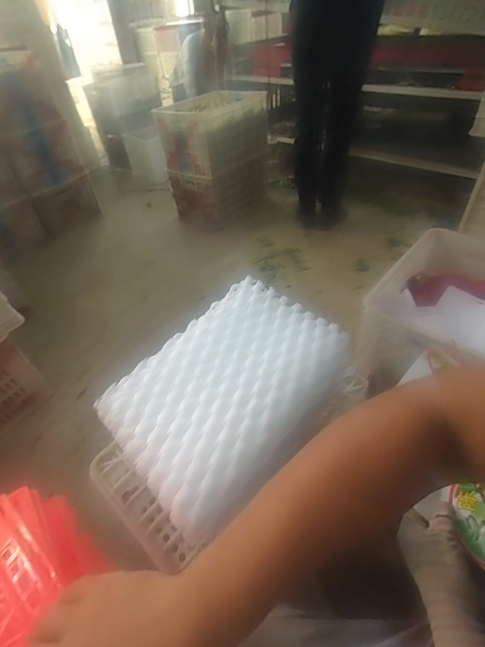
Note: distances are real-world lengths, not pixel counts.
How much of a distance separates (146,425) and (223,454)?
0.131 meters

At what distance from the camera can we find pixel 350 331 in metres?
1.338

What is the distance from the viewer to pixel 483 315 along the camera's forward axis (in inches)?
34.41

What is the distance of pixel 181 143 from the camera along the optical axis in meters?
1.808

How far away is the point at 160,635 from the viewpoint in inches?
7.70

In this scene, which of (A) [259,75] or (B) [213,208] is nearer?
(B) [213,208]

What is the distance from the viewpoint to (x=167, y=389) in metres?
0.511

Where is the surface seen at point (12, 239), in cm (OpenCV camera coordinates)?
(-139.5, -50.8, 196.6)

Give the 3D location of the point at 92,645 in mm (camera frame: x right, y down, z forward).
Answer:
(-91, 195, 196)

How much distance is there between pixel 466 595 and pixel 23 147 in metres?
2.522

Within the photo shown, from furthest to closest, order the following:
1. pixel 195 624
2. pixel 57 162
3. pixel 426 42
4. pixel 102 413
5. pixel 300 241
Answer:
pixel 57 162
pixel 300 241
pixel 426 42
pixel 102 413
pixel 195 624

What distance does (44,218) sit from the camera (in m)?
2.121

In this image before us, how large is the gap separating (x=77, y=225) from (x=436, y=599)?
2565 mm

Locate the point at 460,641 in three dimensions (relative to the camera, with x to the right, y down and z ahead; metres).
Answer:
(0.208, 0.304, 0.310)

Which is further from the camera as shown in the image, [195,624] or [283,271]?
[283,271]

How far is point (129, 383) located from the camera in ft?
1.722

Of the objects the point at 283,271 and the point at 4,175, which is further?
the point at 4,175

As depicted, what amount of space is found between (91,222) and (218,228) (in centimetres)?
98.6

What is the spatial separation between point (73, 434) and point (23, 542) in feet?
2.549

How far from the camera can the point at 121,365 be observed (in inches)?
48.63

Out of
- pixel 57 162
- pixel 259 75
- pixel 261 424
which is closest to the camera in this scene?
pixel 261 424

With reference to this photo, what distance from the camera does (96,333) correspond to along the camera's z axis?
141.6 cm

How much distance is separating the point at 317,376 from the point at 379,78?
2.055 m
